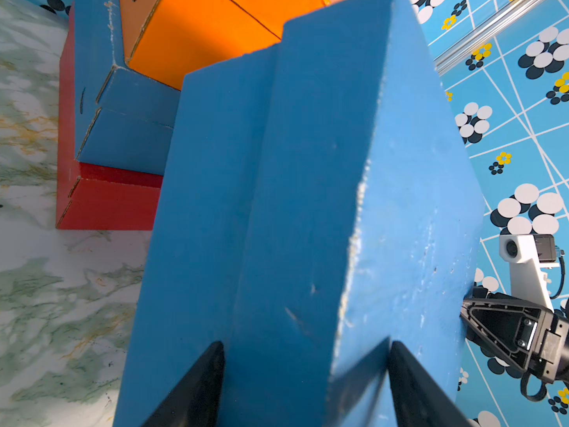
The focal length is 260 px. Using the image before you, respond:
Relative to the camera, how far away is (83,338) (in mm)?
308

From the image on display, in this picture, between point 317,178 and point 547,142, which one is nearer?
point 317,178

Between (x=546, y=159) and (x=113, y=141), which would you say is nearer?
(x=113, y=141)

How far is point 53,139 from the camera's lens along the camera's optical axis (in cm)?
36.0

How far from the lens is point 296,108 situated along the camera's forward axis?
81mm

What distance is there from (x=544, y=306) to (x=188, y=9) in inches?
15.85

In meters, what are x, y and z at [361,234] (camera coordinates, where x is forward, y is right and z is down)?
(0.072, 0.022, 0.005)

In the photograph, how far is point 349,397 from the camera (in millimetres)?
80

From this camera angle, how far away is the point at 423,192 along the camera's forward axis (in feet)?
0.353

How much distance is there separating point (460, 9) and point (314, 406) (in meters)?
0.873

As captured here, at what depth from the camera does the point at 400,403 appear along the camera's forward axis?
3.24 inches

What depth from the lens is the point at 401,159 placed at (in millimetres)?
83

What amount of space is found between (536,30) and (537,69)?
9.7 centimetres

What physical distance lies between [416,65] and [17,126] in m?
0.449

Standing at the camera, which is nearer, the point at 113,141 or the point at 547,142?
the point at 113,141

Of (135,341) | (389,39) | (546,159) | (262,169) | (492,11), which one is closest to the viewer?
(389,39)

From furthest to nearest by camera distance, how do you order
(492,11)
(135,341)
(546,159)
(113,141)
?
1. (492,11)
2. (546,159)
3. (113,141)
4. (135,341)

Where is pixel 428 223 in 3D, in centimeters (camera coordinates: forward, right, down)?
(12.2, 7.0, 0.4)

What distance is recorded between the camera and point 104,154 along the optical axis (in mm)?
253

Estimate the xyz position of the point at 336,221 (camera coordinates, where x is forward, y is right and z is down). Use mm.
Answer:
(73, 15, 2)

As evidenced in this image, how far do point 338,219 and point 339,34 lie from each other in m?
0.050

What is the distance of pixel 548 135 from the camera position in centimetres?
59.1

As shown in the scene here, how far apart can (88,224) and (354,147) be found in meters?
0.368
